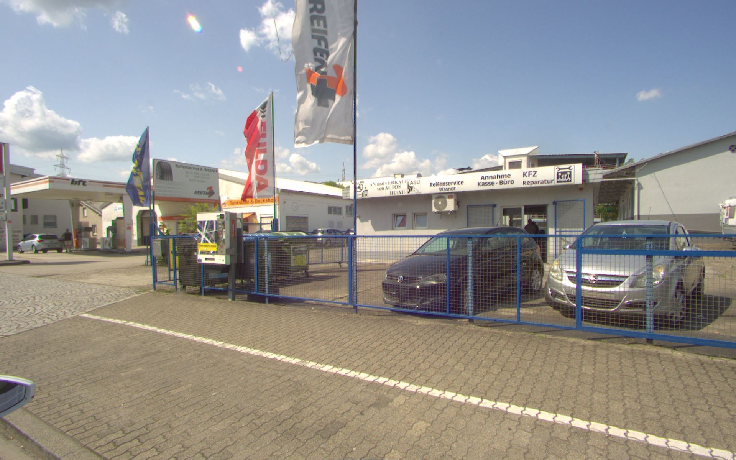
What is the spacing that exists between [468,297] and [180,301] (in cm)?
564

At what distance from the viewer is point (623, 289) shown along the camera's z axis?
198 inches

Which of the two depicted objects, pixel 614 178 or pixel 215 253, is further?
pixel 614 178

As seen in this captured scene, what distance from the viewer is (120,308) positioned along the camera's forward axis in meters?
7.27

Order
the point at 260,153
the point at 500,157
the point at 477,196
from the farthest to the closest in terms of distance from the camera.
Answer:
the point at 500,157 → the point at 477,196 → the point at 260,153

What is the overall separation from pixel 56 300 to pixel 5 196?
1769 centimetres

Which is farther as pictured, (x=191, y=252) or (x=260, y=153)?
(x=260, y=153)

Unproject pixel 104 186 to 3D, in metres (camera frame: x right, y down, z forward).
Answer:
(-18.54, -3.37, 26.37)

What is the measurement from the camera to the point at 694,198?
26.1 m

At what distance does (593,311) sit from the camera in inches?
205

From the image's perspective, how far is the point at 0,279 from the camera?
12.2 metres

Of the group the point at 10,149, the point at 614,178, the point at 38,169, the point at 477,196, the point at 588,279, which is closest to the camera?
the point at 588,279

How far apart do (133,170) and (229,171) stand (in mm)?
23979

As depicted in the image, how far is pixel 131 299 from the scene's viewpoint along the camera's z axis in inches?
318

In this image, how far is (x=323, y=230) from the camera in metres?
30.5

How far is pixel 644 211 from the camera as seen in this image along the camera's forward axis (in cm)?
2753

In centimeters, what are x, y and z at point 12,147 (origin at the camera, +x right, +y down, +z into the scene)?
(-1908, -461, 2018)

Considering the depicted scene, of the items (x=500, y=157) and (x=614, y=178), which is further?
(x=500, y=157)

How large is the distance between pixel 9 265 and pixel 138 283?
1190cm

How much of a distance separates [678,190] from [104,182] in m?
40.4

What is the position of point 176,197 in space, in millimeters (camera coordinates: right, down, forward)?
(-5076, -1012, 9927)

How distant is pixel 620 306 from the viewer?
17.1 feet

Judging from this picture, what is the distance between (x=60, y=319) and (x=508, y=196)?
13164 millimetres
